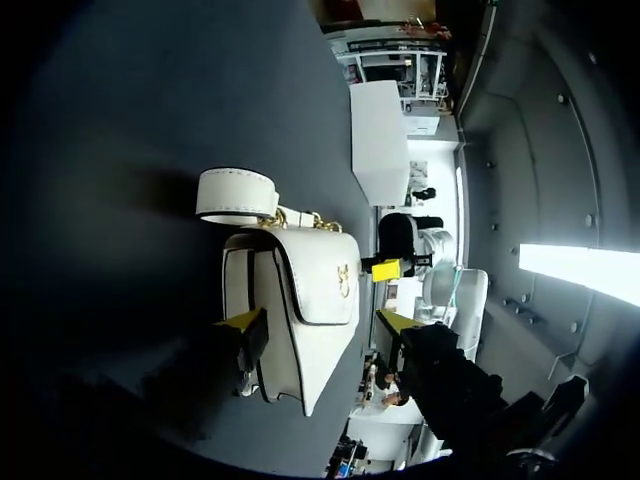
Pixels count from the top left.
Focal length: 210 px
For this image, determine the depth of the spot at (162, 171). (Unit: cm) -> approximately 8.7 cm
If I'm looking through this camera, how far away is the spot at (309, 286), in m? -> approximately 0.132 m
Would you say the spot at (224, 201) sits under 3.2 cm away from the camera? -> no
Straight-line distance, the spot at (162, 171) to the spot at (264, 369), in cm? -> approximately 13.8 cm
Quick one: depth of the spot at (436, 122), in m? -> approximately 3.794 m
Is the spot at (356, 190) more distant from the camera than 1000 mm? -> no
